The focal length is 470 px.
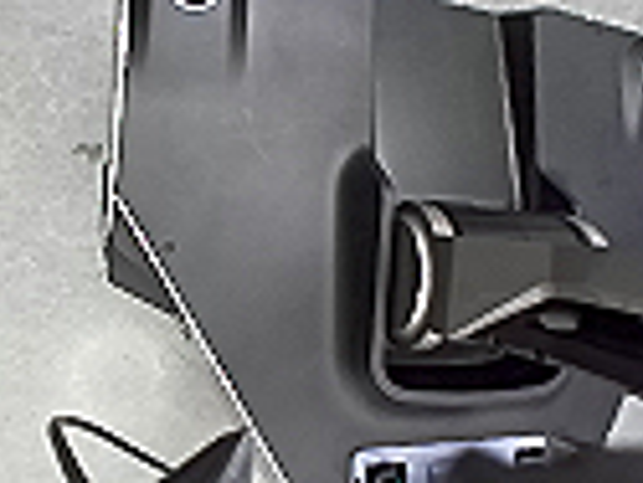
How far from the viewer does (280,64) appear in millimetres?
426

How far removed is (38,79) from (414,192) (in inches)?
21.07

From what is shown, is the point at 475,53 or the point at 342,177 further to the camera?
the point at 475,53

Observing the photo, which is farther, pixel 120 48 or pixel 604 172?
pixel 604 172

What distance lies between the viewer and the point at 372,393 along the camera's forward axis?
0.420m

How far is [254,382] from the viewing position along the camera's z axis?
394 mm

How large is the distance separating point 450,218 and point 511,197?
0.178 m

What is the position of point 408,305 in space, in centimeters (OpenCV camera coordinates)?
(7.1, 5.2, 37.8)

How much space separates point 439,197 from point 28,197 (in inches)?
21.79

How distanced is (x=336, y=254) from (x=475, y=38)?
331 mm

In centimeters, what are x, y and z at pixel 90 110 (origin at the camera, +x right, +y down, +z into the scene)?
(-32.7, -18.5, 65.7)

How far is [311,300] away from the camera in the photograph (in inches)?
16.21

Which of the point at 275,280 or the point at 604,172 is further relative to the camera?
the point at 604,172

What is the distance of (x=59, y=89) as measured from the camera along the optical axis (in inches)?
25.38

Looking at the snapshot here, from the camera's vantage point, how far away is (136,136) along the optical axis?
0.386 m

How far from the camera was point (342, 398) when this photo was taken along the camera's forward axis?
1.353ft

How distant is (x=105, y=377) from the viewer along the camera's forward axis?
0.692m

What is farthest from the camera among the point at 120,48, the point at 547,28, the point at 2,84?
the point at 2,84

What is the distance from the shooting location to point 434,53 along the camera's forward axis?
529 millimetres

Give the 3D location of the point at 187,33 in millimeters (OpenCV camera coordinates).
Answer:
(-115, -180, 402)

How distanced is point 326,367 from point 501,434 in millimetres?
202

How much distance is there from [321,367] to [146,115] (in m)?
0.262

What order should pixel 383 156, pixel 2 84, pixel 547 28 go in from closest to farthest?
1. pixel 383 156
2. pixel 547 28
3. pixel 2 84
